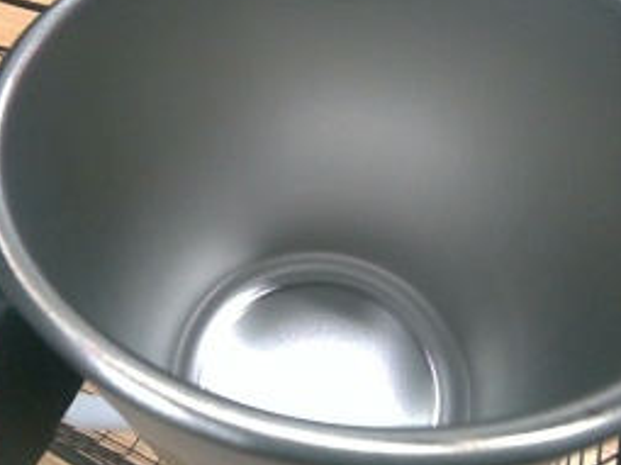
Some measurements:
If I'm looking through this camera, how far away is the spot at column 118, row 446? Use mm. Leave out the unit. 221
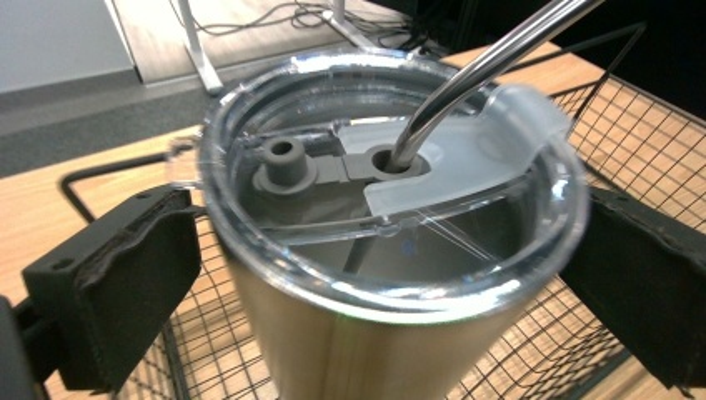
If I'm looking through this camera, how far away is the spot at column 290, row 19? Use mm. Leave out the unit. 1967
